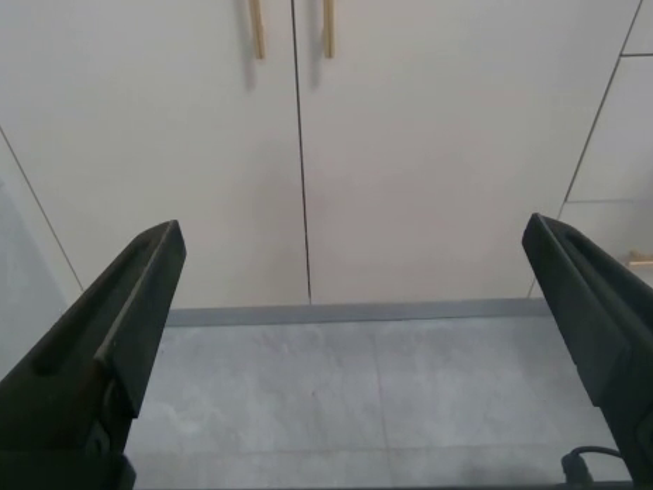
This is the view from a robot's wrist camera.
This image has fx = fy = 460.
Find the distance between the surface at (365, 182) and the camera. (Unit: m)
Close to 0.702 m.
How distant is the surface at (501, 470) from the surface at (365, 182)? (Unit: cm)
Somewhere around 52.2 cm.
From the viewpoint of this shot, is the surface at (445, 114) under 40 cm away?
no
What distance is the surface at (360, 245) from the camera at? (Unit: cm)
It's about 78.6 cm away.
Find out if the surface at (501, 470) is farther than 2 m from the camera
no
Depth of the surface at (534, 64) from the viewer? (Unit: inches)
That's 23.4 in.
